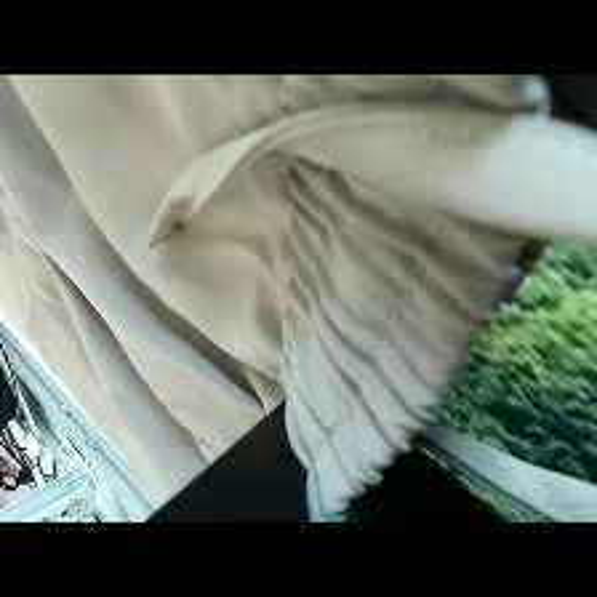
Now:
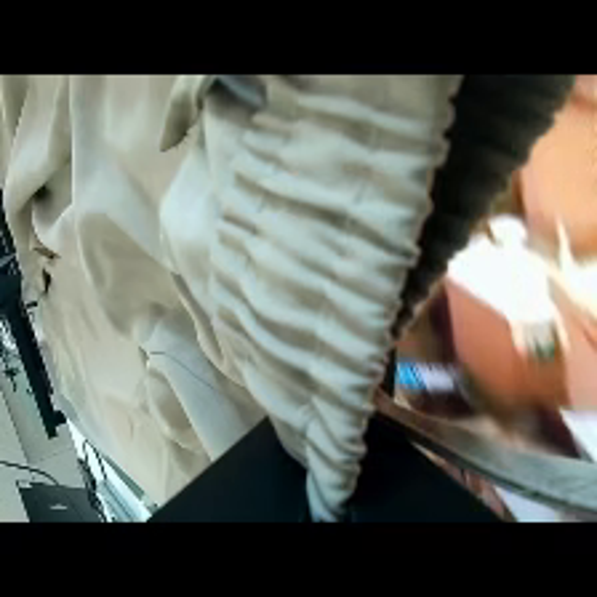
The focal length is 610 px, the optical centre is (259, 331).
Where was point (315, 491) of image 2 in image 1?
moved
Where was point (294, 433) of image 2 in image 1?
moved
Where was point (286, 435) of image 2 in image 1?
moved
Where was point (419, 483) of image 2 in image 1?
on the gripper
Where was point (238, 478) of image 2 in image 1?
on the gripper
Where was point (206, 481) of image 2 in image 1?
on the gripper
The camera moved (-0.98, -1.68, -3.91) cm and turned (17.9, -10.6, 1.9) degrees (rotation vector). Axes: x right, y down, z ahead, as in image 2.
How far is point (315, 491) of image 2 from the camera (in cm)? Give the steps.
In image 1: it moved, so can't triangulate
Depth by eye ≈ 10.8 cm
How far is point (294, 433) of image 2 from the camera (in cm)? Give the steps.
In image 1: it moved, so can't triangulate
Depth by eye ≈ 11.2 cm
